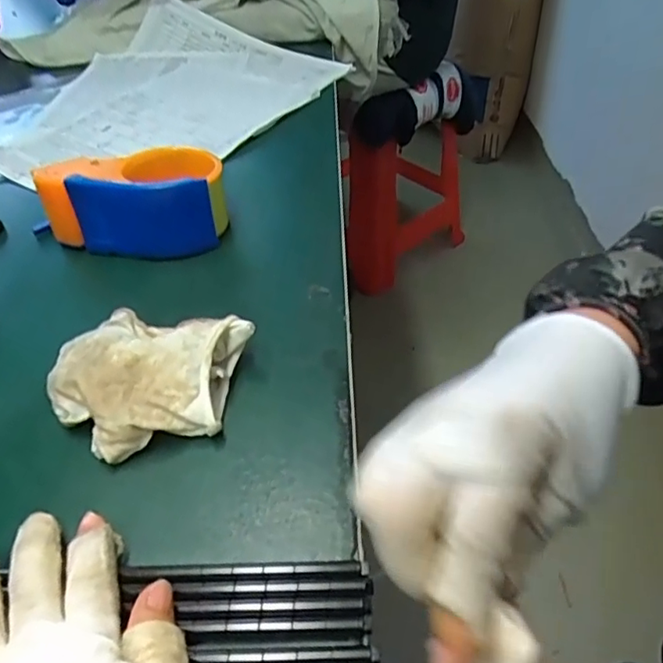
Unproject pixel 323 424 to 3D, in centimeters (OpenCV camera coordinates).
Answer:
(-0.5, 5.2, 32.5)

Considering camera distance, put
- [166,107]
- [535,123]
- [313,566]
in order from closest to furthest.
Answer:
1. [313,566]
2. [166,107]
3. [535,123]

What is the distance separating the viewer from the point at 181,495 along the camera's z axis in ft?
0.970

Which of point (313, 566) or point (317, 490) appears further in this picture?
point (317, 490)

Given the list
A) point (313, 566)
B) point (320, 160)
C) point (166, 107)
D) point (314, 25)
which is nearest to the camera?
point (313, 566)

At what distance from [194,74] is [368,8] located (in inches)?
9.53

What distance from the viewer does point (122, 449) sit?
0.308 metres

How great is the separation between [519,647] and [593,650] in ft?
1.104

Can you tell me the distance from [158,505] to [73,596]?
6.0cm

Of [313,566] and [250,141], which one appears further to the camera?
[250,141]

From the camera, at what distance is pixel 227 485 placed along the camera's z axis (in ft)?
0.985

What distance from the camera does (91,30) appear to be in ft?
2.589

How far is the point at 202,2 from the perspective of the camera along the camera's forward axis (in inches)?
30.89

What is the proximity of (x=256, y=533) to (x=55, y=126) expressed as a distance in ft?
1.800

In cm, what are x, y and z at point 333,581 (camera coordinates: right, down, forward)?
(0.1, 10.9, 25.5)

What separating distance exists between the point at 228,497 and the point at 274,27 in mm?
692

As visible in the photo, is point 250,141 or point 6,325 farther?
point 250,141

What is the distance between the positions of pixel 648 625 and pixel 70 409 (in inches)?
17.36

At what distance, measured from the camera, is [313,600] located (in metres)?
0.250

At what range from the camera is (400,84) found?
131.1cm

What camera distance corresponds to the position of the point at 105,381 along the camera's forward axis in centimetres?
31.9

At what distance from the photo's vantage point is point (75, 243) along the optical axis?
45.9 cm

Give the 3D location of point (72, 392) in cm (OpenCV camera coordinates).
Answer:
(-14.3, 3.4, 32.3)
